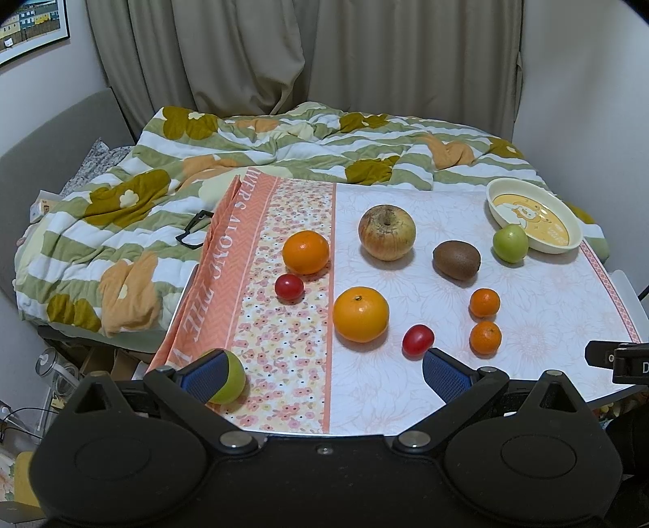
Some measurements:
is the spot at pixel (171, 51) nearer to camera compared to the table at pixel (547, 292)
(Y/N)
N
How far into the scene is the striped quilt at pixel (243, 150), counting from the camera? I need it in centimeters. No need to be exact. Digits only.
98
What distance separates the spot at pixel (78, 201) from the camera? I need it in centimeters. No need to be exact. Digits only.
69
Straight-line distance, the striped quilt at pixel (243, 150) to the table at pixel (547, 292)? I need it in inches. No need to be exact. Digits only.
39
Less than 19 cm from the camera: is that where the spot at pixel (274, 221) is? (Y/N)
N
